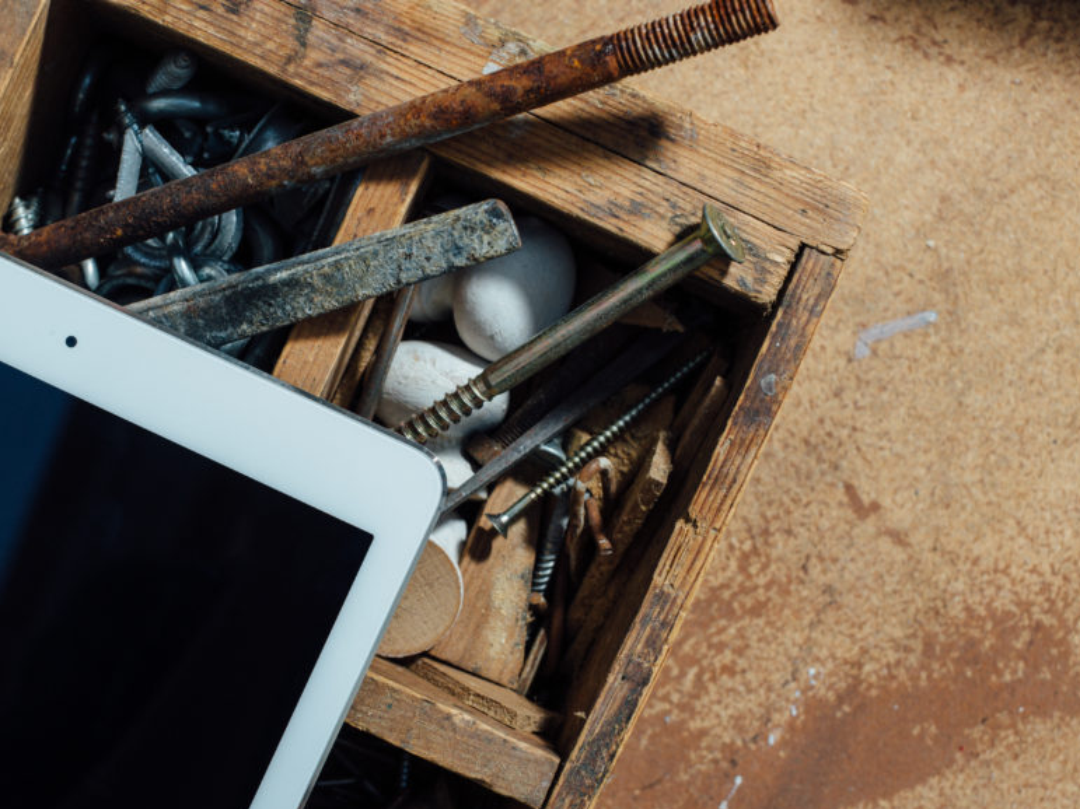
### Checking: how far is the large screw at 579,324 from my camera right now (mm)? No need to be exact.
261 millimeters, roughly.

### Do you think the spot at 549,665 or the metal rod at 332,277 is closer to the camera?
I'd say the metal rod at 332,277.

### Could you estimate how far the spot at 511,510 is from the camera (mm)? No need to be exact.
Looks like 290 millimeters.

### What depth would a depth sensor at the camera report for the spot at 859,308 (mm)? No need to be exact.
I'd say 384 millimeters.

### Estimate how far from the lens the spot at 671,808 is. (in mm) No need to be exact.
Estimated at 383 millimeters.

### Tell me how far it is between the large screw at 579,324 and the metal rod at 332,277. (in mm) No need to be exact.
approx 55 millimeters

